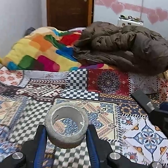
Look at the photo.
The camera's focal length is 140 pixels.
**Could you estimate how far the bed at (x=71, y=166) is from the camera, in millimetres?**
336 mm.

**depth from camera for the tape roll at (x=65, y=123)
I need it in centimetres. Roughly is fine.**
46 cm.

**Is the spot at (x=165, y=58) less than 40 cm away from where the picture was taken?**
No.

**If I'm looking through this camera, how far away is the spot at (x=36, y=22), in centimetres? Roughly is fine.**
247 cm.

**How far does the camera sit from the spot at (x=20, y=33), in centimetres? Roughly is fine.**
192 cm.

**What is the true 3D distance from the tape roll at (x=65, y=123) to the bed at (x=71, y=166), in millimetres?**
154 mm.

